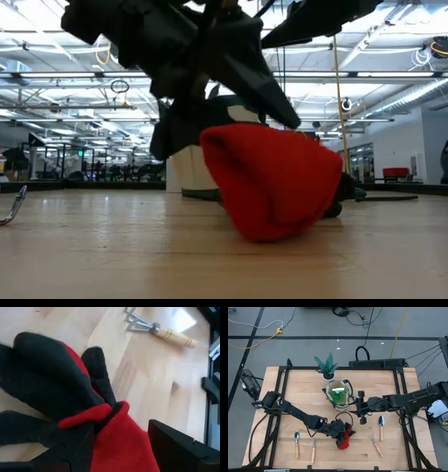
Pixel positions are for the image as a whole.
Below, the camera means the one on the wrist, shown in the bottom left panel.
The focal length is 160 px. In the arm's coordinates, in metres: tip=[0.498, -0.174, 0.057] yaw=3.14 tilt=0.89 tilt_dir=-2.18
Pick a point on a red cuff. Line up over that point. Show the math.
Red cuff: at (116, 430)
Going straight down, the gripper lands at: (120, 425)
Gap right in the image ≈ -0.011 m
Gap up in the image ≈ -0.005 m
Image right, in the arm's axes = (cos(yaw), sin(yaw)) = (cos(3.14), sin(3.14)) = (-1.000, 0.002)
Image up, in the arm's axes = (-sin(yaw), cos(yaw)) = (-0.002, -1.000)
Move = gap right × image right + gap up × image up = -0.011 × (-1.000, 0.002) + (-0.005) × (-0.002, -1.000) = (0.011, 0.005) m
Goal = tip + move = (0.498, -0.174) + (0.011, 0.005) = (0.509, -0.169) m
Length of the move = √(0.011² + 0.005²) = 0.012 m
Lined up before the move (within 0.02 m)? 0.012 < 0.02, so yes
